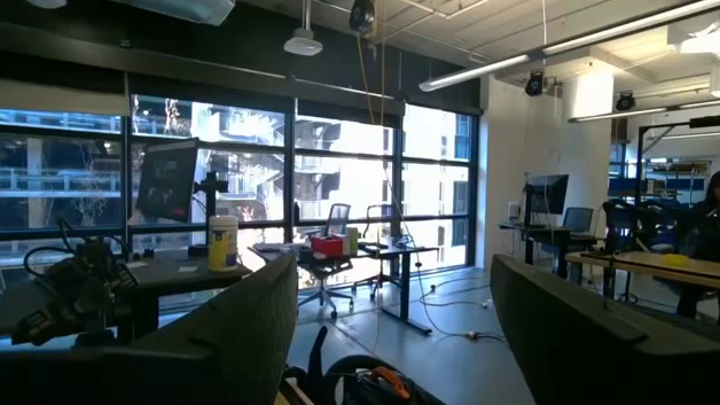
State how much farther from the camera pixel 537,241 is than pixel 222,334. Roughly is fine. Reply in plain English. It's 3.4 m farther away.
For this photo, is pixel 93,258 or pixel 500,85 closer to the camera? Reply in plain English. Pixel 93,258, it seems.
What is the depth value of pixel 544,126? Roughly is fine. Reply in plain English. I'd say 5.1 m.
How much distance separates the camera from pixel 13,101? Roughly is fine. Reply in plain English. 2.8 m from the camera.
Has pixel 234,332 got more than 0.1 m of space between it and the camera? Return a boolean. False
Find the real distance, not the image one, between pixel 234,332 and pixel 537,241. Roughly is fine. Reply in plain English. I'd say 3.8 m.
